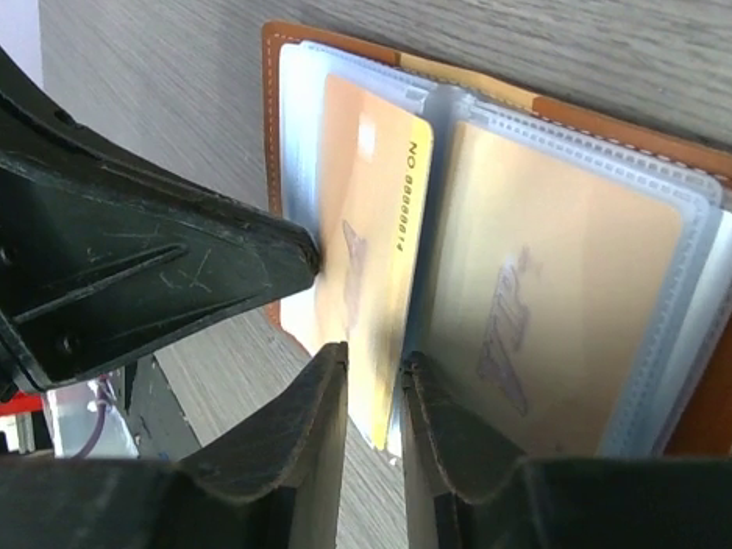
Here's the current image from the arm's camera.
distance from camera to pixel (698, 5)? about 0.092 m
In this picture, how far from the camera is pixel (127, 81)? about 0.357 m
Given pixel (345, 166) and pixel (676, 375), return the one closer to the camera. pixel (676, 375)
